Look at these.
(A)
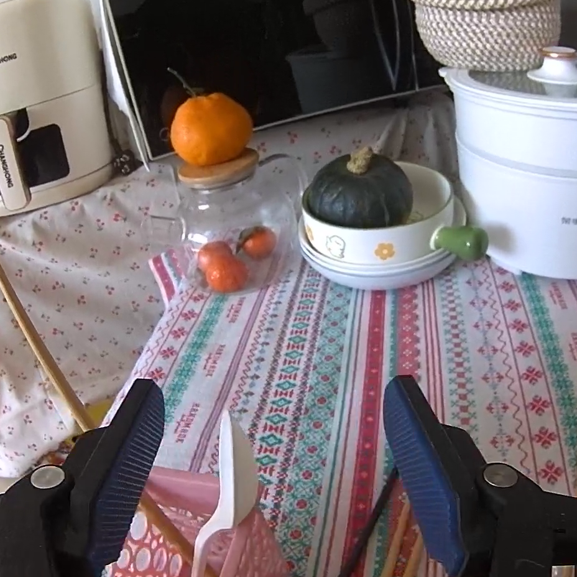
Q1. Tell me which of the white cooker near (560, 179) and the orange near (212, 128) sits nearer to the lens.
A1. Going with the white cooker.

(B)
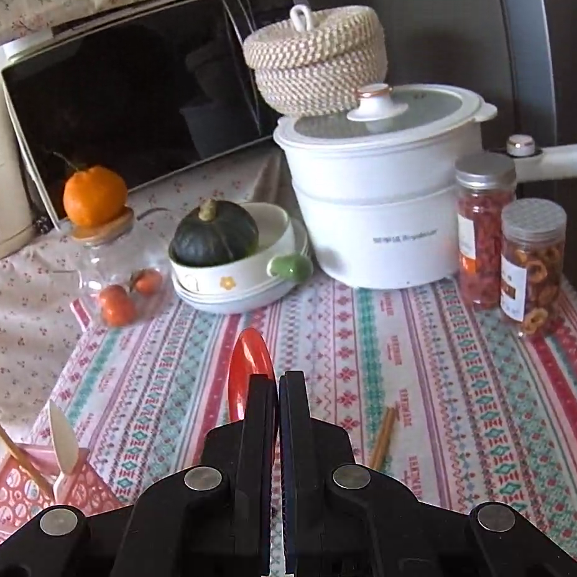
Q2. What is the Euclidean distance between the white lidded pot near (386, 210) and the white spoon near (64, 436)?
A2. I'd say 34.3 cm.

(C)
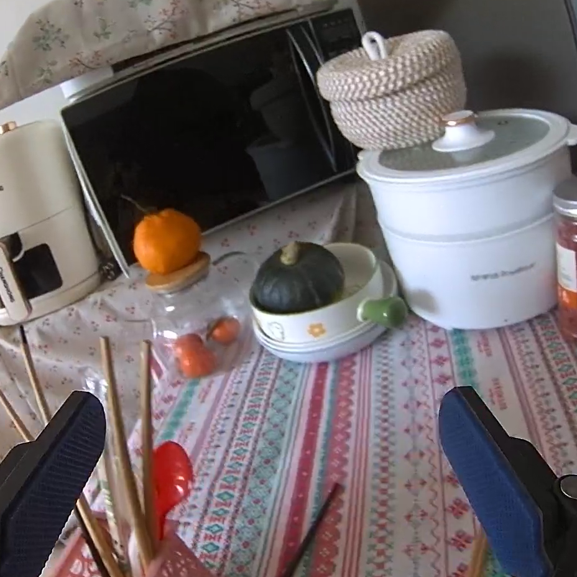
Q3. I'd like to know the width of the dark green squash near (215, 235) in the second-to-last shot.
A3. Best guess: 10.0 cm.

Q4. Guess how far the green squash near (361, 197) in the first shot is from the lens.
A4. The depth is 41.0 cm.

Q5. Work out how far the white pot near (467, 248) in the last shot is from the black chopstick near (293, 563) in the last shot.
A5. They're about 30.7 cm apart.

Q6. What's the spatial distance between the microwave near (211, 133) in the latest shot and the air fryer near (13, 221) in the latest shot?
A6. Roughly 33.0 cm.

